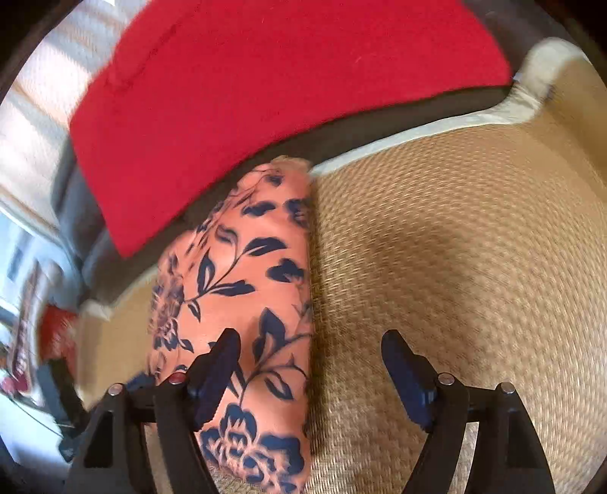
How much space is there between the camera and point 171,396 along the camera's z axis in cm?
6.0

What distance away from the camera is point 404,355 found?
84 millimetres

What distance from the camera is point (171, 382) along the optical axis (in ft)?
0.220

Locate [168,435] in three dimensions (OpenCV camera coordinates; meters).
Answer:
(-0.038, 0.048, 0.044)

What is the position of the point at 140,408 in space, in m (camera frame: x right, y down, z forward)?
(-0.059, 0.053, 0.057)

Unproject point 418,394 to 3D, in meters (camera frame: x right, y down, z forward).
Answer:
(0.040, 0.046, 0.065)

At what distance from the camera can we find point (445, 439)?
41 mm

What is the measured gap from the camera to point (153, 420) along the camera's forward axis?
0.194 feet

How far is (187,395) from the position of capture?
6.5cm

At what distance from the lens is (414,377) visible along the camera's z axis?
71mm

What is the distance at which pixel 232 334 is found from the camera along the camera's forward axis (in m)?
0.103

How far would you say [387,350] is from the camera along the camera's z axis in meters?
0.096

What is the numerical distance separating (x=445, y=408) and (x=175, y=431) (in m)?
0.081
